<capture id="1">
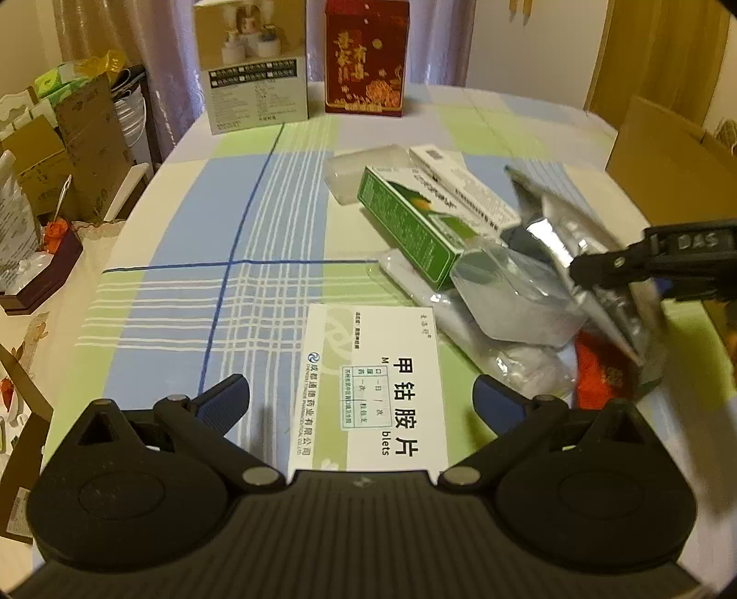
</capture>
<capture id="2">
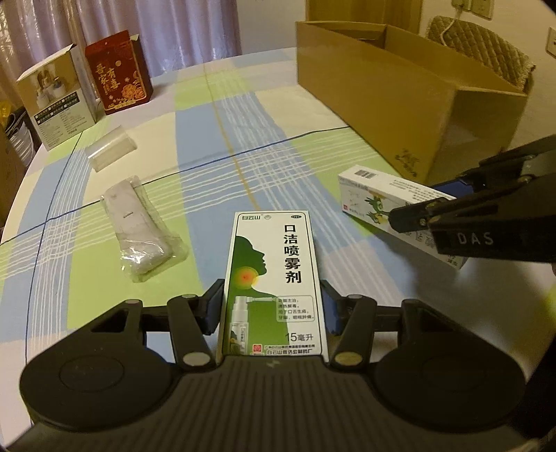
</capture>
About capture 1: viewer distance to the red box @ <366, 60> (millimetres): 360
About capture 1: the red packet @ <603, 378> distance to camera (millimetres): 167
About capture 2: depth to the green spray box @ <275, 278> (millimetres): 140
